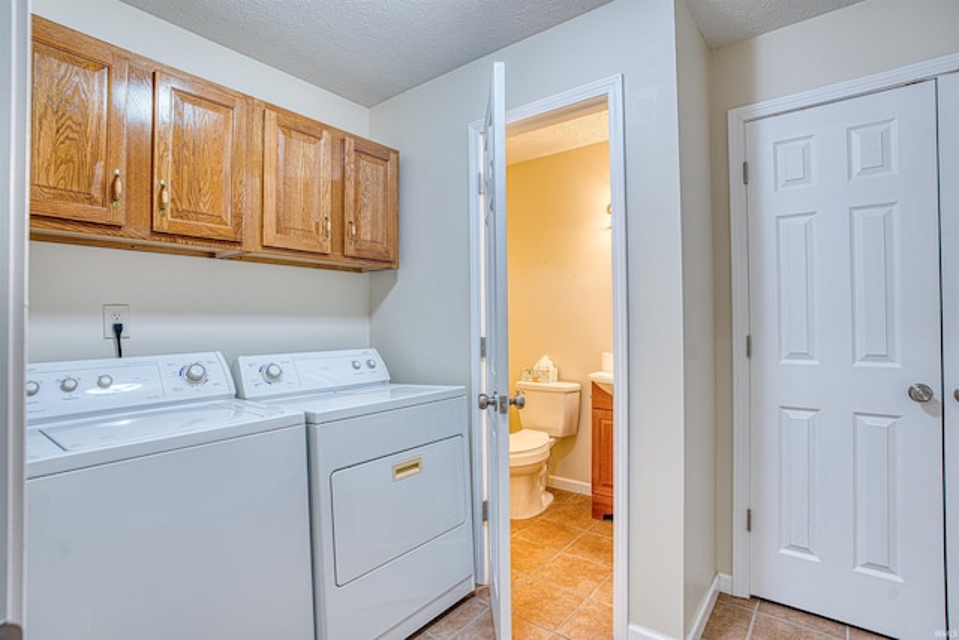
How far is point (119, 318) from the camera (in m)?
1.750
